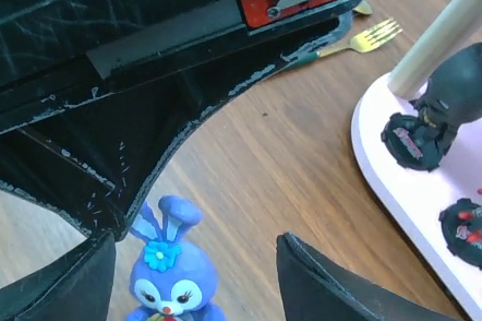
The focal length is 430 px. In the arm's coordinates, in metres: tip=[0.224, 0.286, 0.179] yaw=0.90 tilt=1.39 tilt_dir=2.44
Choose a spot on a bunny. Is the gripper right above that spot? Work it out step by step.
Bunny: at (172, 275)
Spot straight below the gripper: (193, 240)
Offset right in the picture ≈ -0.003 m
Offset up in the picture ≈ -0.004 m
Picture right, in the arm's axes = (cos(yaw), sin(yaw)) = (cos(0.90), sin(0.90)) = (0.622, 0.783)
Picture up, in the arm's axes = (-sin(yaw), cos(yaw)) = (-0.783, 0.622)
Move = offset right · picture right + offset up · picture up = -0.003 · (0.622, 0.783) + (-0.004) · (-0.783, 0.622) = (0.001, -0.005) m
New position = tip + move = (0.224, 0.286) + (0.001, -0.005) = (0.225, 0.281) m
Length of the move = √(0.001² + (-0.005)²) = 0.005 m
Lined up (within 0.02 m)? 0.005 < 0.02, so yes
